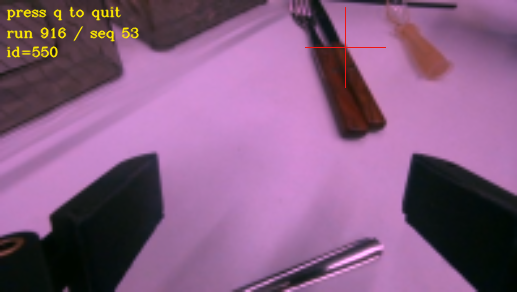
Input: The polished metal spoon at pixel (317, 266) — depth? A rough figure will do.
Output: About 12 cm.
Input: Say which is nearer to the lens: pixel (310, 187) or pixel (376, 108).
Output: Pixel (310, 187).
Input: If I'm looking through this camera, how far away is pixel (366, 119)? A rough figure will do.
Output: About 17 cm.
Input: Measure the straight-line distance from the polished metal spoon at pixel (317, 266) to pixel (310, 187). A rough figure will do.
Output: About 4 cm.
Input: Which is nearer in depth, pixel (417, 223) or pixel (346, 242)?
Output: Pixel (417, 223).
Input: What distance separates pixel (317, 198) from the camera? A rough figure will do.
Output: About 14 cm.
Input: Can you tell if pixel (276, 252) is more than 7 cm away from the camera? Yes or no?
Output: Yes.
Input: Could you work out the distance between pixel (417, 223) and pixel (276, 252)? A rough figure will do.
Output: About 7 cm.
